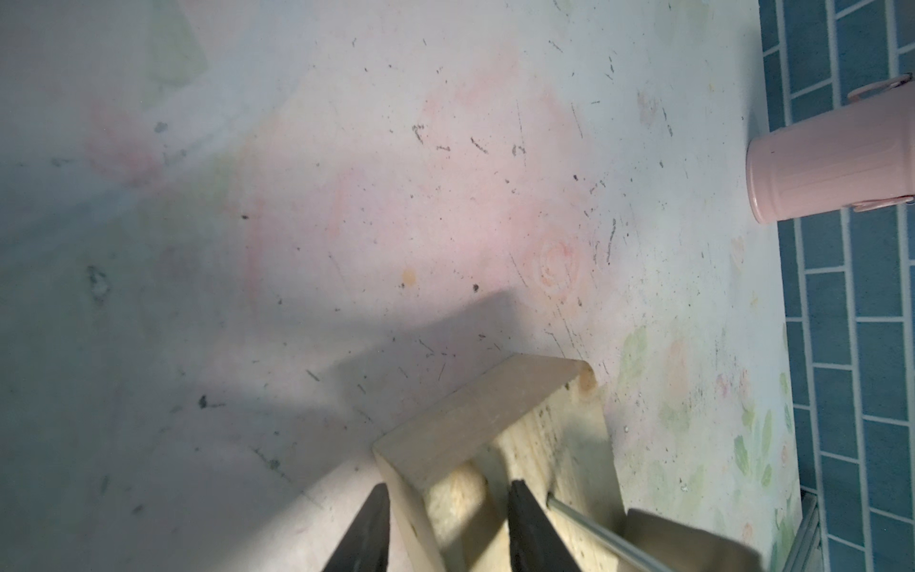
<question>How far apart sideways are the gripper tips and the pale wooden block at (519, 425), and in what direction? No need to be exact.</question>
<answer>Right by 2 centimeters.</answer>
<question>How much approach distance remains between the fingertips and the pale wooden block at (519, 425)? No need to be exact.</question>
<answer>~1 centimeter.</answer>
